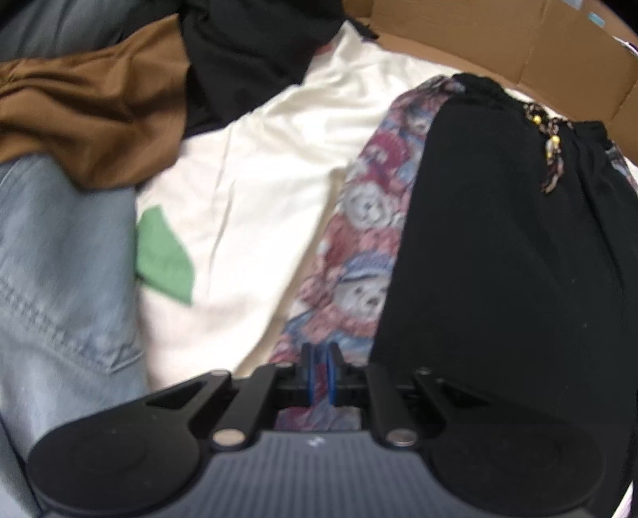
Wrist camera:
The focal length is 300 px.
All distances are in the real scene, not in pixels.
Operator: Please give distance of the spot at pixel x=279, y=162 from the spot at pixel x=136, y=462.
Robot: 19.8 centimetres
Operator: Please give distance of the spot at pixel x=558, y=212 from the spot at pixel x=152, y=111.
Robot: 38.5 centimetres
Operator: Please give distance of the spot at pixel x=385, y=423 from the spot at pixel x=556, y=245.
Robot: 22.6 centimetres
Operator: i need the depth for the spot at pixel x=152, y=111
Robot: 20.6 centimetres
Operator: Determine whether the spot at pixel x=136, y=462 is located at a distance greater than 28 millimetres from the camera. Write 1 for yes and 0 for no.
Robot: 1
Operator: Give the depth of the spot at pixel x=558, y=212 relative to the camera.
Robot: 20.1 centimetres
